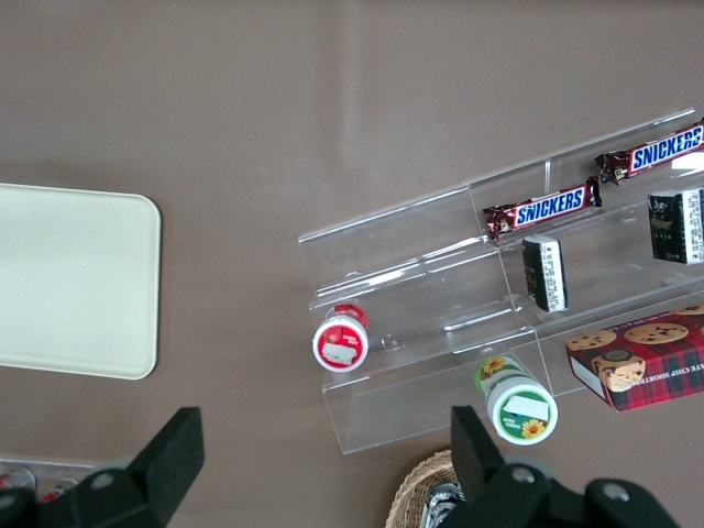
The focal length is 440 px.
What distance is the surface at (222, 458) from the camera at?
61.8cm
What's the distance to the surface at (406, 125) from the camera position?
54.9cm
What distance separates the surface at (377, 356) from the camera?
57.0cm
